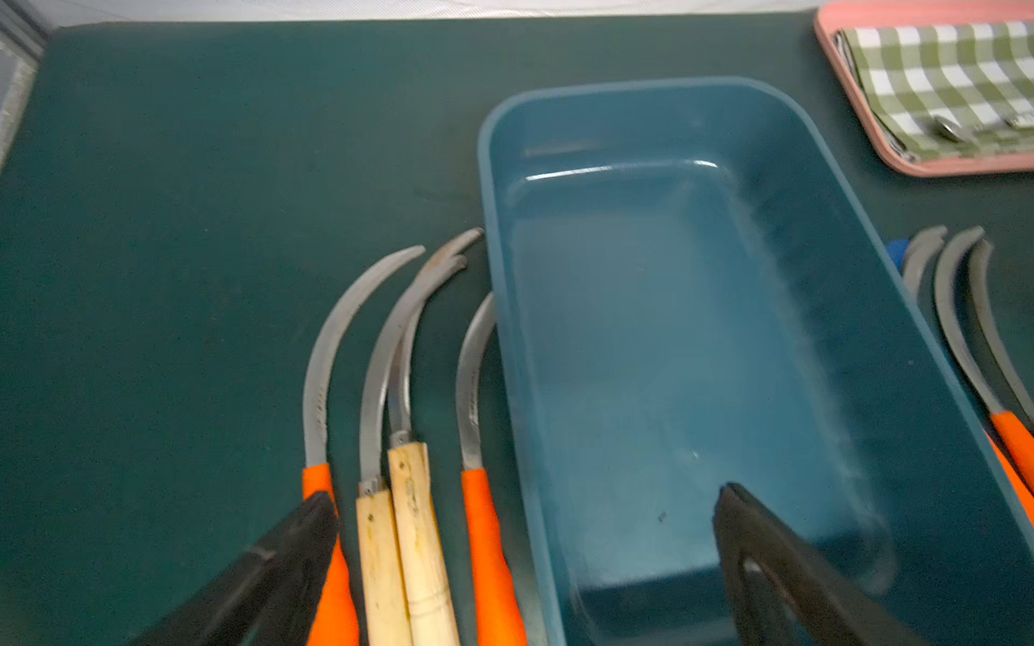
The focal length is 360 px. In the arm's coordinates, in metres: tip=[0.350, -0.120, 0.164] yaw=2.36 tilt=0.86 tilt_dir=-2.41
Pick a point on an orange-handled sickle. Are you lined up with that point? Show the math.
Orange-handled sickle: pixel (490, 536)
Spot straight below the gripper: (500, 493)
Gap right in the image: about -0.006 m
Gap up in the image: about -0.023 m
Image right, in the arm's axes = (cos(yaw), sin(yaw)) = (cos(2.36), sin(2.36)) = (-0.710, 0.704)
Image up, in the arm's axes = (-sin(yaw), cos(yaw)) = (-0.704, -0.710)
Move = gap right * image right + gap up * image up = -0.006 * (-0.710, 0.704) + (-0.023) * (-0.704, -0.710) = (0.020, 0.012) m
New position = tip + move = (0.350, -0.120) + (0.020, 0.012) = (0.370, -0.108) m
Length of the move = sqrt(0.020^2 + 0.012^2) = 0.023 m
Lined up (within 0.02 m)? 0.023 >= 0.02, so no
